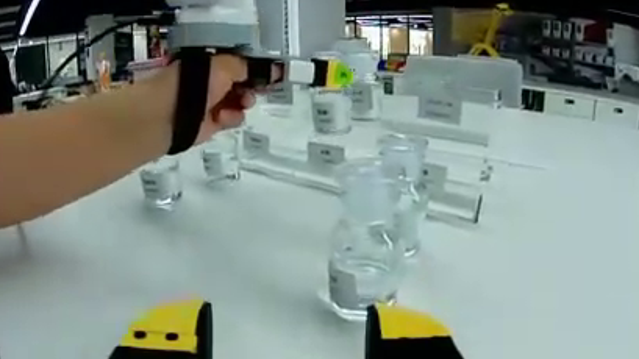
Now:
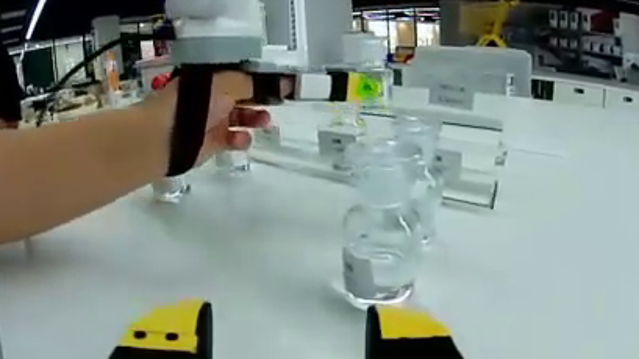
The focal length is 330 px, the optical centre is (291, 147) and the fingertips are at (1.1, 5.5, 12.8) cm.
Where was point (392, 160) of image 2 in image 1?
[378, 181]
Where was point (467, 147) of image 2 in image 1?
[454, 159]
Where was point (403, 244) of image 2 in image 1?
[387, 257]
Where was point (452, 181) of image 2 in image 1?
[437, 194]
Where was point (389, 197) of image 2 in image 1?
[373, 214]
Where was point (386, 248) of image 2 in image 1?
[370, 261]
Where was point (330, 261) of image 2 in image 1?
[317, 272]
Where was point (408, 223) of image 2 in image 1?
[391, 239]
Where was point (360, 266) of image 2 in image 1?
[344, 278]
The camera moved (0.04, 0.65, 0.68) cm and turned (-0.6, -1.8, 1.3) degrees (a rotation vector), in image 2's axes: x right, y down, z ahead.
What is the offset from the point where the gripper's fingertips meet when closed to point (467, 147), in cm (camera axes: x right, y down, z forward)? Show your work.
Match in image 1: (454, 159)
Lens distortion: too large to triangulate
Depth ≈ 27.9 cm
Right of the camera ≈ 16.6 cm
Down from the camera ≈ 0.0 cm
Offset = (right, down, depth) − fingertips = (16.6, 0.0, 27.9) − (1.1, 5.5, 12.8) = (15.5, -5.5, 15.1) cm
Would the fingertips close on that exact spot? no
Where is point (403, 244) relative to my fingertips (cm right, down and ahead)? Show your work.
Match in image 1: (387, 257)
Lens distortion: small
Corrected for the turn = (387, 257) rotated by (0.6, 1.8, -1.3) degrees = (400, 252)
Shift in y = 252 − 244 = 8 px, too small to triangulate
Depth ≈ 16.1 cm
Right of the camera ≈ 5.9 cm
Down from the camera ≈ 5.1 cm
Offset = (right, down, depth) − fingertips = (5.9, 5.1, 16.1) − (1.1, 5.5, 12.8) = (4.8, -0.4, 3.3) cm
Would the fingertips close on that exact spot? no
